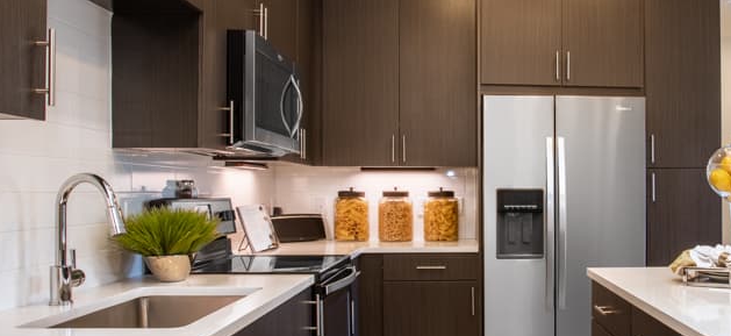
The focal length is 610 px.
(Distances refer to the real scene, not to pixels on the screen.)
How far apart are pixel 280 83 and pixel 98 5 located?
0.74m

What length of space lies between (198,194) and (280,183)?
1200 mm

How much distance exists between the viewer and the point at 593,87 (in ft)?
10.9

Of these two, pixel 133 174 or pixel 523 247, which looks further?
pixel 523 247

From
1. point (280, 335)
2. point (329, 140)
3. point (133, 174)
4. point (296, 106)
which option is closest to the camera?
point (280, 335)

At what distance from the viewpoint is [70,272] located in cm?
173

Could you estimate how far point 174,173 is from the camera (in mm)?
2585

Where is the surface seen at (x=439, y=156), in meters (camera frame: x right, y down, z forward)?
(0.44, -0.07, 3.54)

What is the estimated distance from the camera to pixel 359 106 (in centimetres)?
360

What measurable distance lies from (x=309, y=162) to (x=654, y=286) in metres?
2.17

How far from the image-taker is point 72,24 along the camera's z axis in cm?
197

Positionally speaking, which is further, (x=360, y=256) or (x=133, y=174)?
(x=360, y=256)

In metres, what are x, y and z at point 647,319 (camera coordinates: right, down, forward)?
(0.76, 0.40, 1.53)

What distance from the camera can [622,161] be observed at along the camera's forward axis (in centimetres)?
320

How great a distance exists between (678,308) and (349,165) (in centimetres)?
242

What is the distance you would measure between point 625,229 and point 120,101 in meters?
2.49

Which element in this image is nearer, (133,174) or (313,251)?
(133,174)

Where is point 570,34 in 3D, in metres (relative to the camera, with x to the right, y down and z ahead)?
(1.14, -0.74, 3.34)

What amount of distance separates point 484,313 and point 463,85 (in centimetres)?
131

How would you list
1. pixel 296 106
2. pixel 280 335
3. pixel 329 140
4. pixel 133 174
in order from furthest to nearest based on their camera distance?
pixel 329 140 → pixel 296 106 → pixel 133 174 → pixel 280 335

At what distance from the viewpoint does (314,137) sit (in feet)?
11.7

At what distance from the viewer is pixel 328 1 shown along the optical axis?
364 cm

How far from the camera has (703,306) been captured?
54.6 inches
